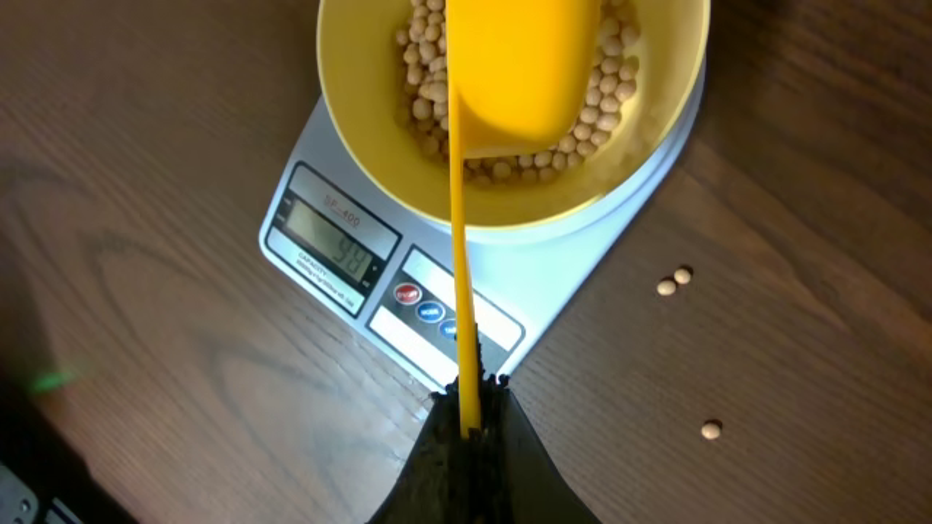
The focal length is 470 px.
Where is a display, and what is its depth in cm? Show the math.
Position in the image: (309, 224)
Opposite edges: (292, 212), (365, 268)
Span in the image = sqrt((365 - 292)^2 + (268 - 212)^2) = 92 px
Real span ≈ 4.9 cm
Distance = focal length * real span / span in the image = 470 * 4.9 / 92 = 25.0 cm
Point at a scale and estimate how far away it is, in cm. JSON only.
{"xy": [360, 252], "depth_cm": 23.7}
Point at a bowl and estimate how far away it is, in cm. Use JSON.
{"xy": [510, 213], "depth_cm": 15.6}
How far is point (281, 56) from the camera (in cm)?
25.4
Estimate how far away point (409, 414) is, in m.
0.265
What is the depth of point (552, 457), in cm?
24.4
